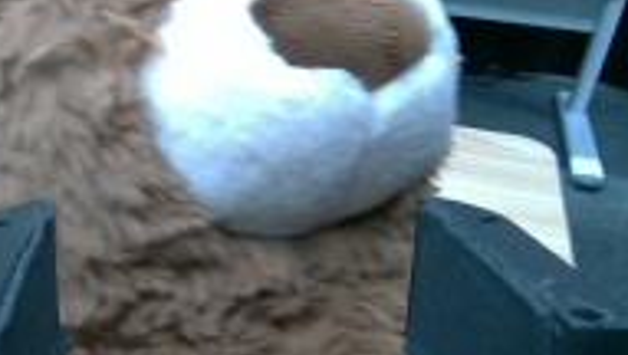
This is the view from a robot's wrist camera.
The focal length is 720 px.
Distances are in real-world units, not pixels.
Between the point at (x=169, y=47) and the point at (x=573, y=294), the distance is 8 cm.
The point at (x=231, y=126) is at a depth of 12 cm.
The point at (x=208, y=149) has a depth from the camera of 12 cm.
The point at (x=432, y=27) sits 13 cm from the camera.
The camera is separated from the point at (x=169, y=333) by 13 cm.
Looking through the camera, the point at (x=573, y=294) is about 8 cm away.
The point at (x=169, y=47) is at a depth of 12 cm.
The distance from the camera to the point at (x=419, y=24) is 13 cm.
